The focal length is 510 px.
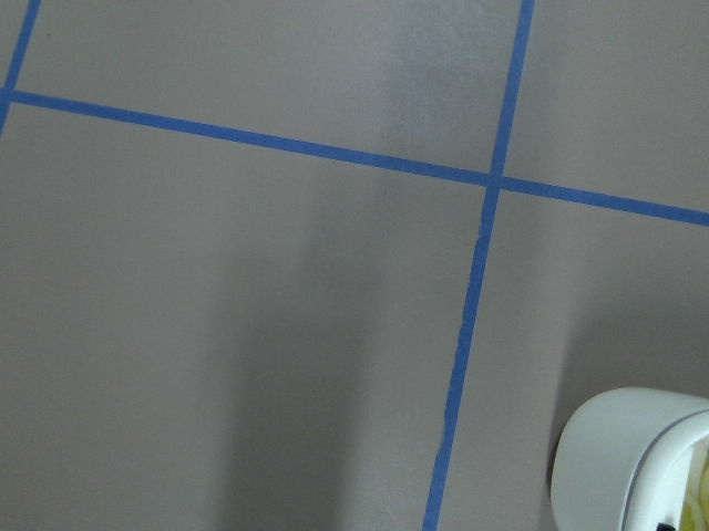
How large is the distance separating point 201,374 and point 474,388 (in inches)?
8.01

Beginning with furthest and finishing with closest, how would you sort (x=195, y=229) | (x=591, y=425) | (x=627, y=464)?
(x=195, y=229) → (x=591, y=425) → (x=627, y=464)

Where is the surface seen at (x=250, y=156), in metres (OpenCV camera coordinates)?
(-0.082, -0.084, 0.402)

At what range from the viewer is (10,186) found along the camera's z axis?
411 millimetres

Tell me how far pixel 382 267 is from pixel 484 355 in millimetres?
99

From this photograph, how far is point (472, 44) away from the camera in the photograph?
401 mm

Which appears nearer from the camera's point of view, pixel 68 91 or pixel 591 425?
pixel 591 425

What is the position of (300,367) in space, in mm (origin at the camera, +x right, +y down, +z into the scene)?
(-41, 78, 382)

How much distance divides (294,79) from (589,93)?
0.229 m

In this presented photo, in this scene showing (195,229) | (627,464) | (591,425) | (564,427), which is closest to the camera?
(627,464)

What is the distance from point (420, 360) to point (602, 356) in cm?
13.1

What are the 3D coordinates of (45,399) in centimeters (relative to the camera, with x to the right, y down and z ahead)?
(-23.6, 10.4, 39.0)

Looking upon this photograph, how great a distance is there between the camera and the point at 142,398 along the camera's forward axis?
15.18 inches

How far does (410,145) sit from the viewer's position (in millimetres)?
395

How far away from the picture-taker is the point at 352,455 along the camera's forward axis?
0.373m

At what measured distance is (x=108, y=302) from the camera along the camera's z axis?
1.296 feet

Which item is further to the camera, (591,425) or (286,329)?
(286,329)

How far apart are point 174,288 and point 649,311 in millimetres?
354

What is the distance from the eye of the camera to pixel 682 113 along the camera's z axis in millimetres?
386

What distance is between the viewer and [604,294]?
1.230 ft

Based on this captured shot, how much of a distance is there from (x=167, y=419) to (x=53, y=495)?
0.336ft

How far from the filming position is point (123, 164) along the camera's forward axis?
0.407 m
